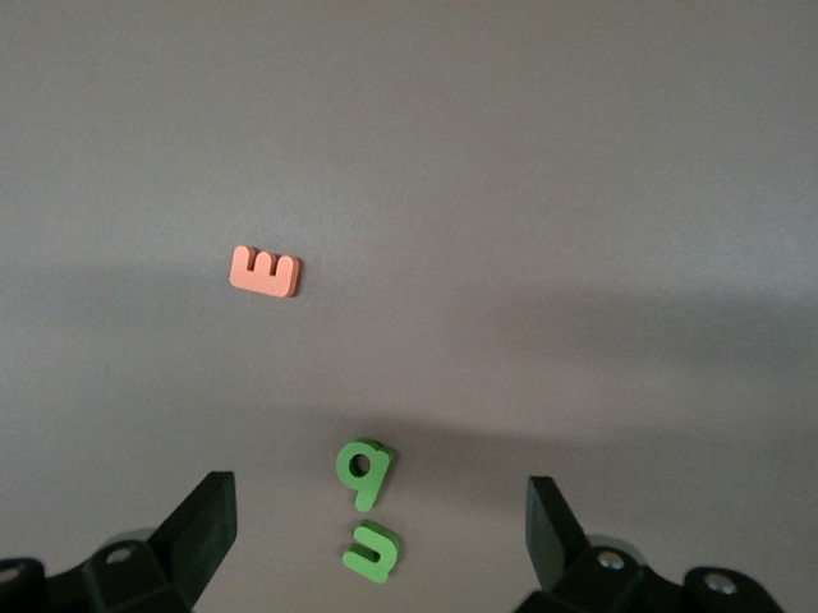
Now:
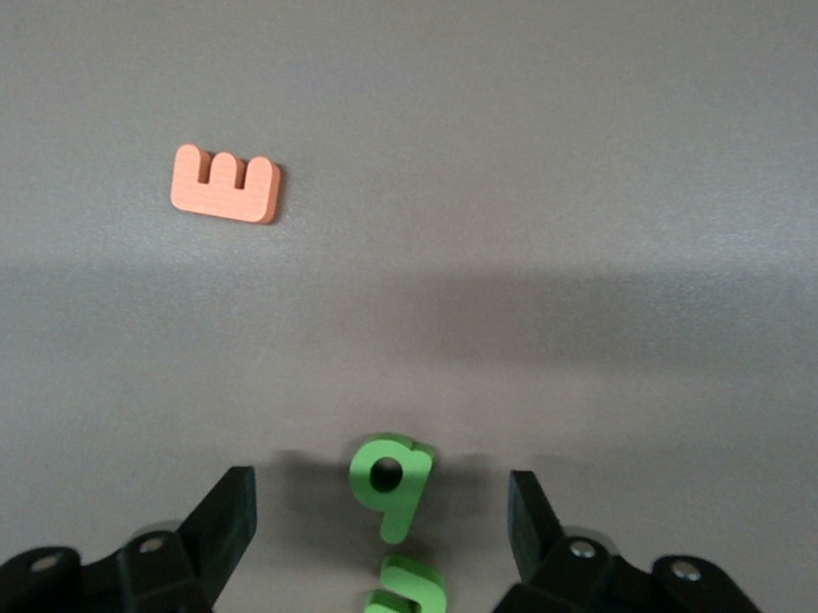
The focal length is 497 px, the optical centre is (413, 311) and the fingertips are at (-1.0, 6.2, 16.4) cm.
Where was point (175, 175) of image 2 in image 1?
[233, 265]
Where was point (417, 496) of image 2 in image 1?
[380, 480]
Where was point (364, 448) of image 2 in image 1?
[346, 447]
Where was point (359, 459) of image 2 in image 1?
[342, 454]
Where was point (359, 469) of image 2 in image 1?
[341, 460]
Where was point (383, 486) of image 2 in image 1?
[357, 472]
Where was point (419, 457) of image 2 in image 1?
[382, 455]
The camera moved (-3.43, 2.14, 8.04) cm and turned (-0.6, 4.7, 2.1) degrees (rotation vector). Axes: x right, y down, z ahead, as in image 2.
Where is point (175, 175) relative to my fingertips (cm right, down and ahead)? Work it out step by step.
Match in image 1: (233, 265)
Lens distortion: small
Without the rotation = (233, 265) rotated by (0.6, -4.7, -2.1) degrees = (183, 266)
Disparity in y = 266 - 175 = 91 px
Pixels from centre = 266 - 311 = -45 px
Depth = (focal length * move down - pixels from centre * move ahead) / disparity = (497 * 2.14 - (-45) * 8.04) / 91 = (1063.58 - (-361.8)) / 91 = 1425.38 / 91 = 15.7 cm
Right of the camera = (x - centre x) * depth / focal length = (175 - 413) * 15.7 / 497 = -7.5 cm
Down from the camera = (y - centre y) * depth / focal length = (175 - 311) * 15.7 / 497 = -4.3 cm
From the fingertips = (right, down, depth) - fingertips = (-7.5, -4.3, 15.7) - (-1.0, 6.2, 16.4) = (-6.5, -10.5, -0.7) cm
Between the fingers? no
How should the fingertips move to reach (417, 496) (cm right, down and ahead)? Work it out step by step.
Match in image 1: (380, 480)
Lens distortion: small
Without the rotation = (380, 480) rotated by (0.6, -4.7, -2.1) degrees = (345, 477)
Disparity in x = 345 - 417 = -72 px
Pixels from centre = 345 - 413 = -68 px
Depth = (focal length * move right - pixels from centre * move ahead) / disparity = (497 * (-3.43) - (-68) * 8.04) / (-72) = (-1704.71 - (-546.72)) / (-72) = -1157.99 / (-72) = 16.1 cm
Right of the camera = (x - centre x) * depth / focal length = (417 - 413) * 16.1 / 497 = 0.1 cm
Down from the camera = (y - centre y) * depth / focal length = (496 - 311) * 16.1 / 497 = 6.0 cm
From the fingertips = (right, down, depth) - fingertips = (0.1, 6.0, 16.1) - (-1.0, 6.2, 16.4) = (1.1, -0.2, -0.3) cm
Between the fingers? yes
